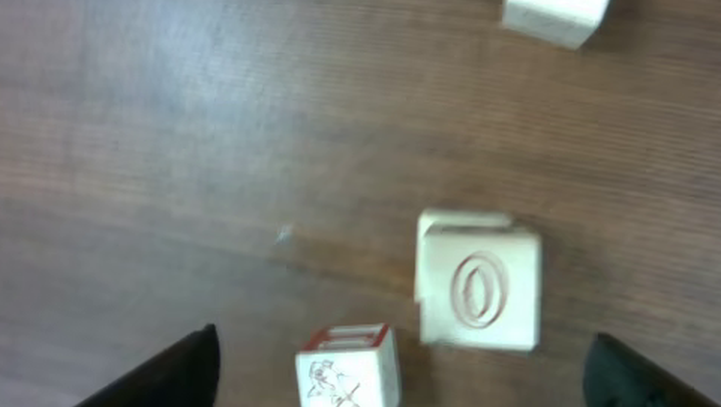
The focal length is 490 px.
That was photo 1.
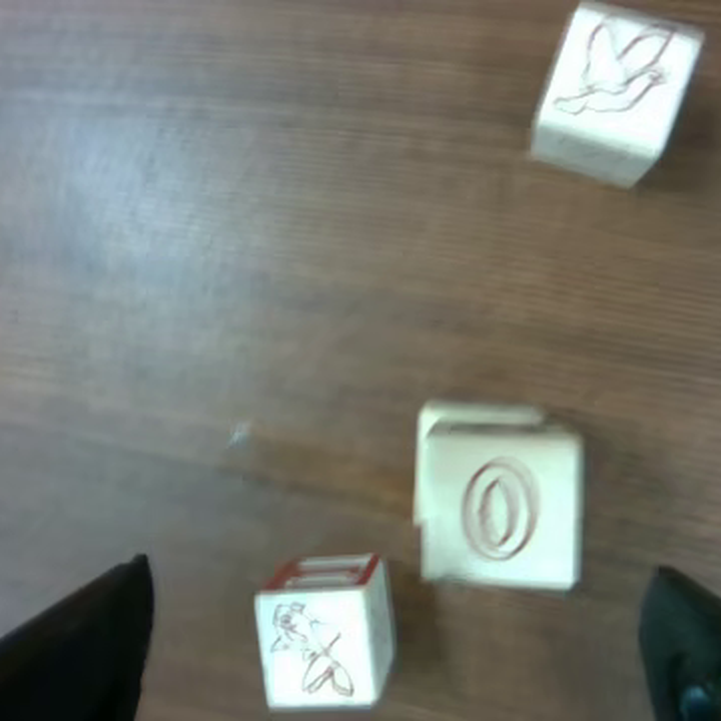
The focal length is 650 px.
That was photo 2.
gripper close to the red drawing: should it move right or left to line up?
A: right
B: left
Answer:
A
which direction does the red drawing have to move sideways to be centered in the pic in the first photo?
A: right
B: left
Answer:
B
